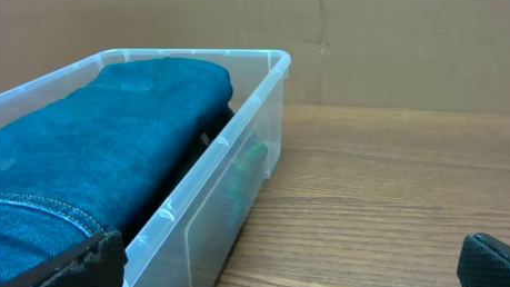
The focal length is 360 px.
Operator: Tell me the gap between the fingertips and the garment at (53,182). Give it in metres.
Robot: About 0.213 meters.
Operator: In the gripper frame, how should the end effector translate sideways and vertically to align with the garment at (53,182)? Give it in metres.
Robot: Left 0.159 meters; down 0.066 meters.
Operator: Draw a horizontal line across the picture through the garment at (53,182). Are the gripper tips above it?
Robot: No.
